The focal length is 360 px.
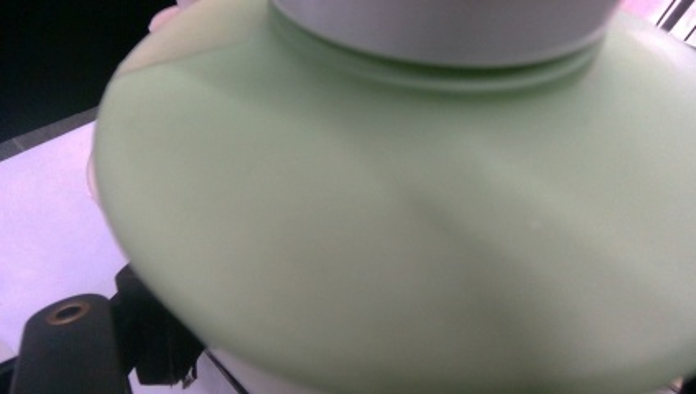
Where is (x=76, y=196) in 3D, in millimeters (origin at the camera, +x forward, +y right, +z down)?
(323, -247, 0)

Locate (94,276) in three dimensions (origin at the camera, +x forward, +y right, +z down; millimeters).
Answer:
(277, -198, 63)

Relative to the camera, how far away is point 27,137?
1.148 metres

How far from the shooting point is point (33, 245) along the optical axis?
29.1cm

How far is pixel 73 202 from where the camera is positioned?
1.043 feet

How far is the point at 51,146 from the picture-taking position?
14.08 inches

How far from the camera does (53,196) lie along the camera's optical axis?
0.321 meters

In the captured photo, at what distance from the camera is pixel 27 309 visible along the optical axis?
0.259 meters

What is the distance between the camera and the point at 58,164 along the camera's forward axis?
1.127ft

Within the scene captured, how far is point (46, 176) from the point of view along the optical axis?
335 millimetres

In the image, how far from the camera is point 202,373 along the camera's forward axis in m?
0.240
